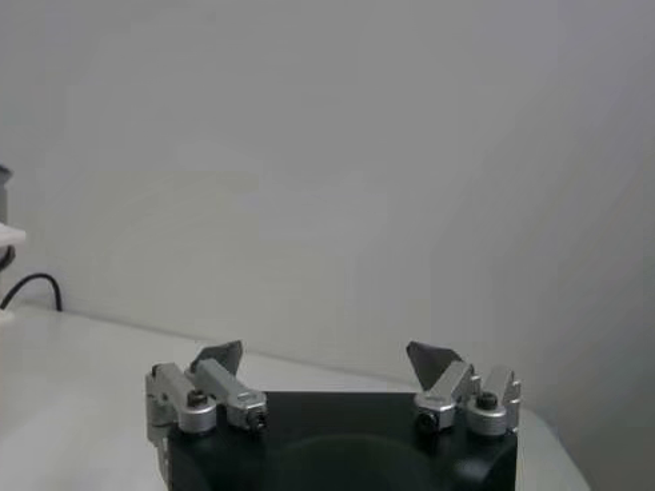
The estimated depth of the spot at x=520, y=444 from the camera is 18.3 inches.
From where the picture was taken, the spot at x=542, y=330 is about 20.7 inches away.
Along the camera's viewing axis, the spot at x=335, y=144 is 20.5 inches out.
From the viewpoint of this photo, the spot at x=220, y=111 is 21.1 inches away.
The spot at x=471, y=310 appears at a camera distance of 21.0 inches.
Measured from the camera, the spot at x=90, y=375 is 18.4 inches away.
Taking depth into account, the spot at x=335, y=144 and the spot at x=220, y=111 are 5.8 inches apart.
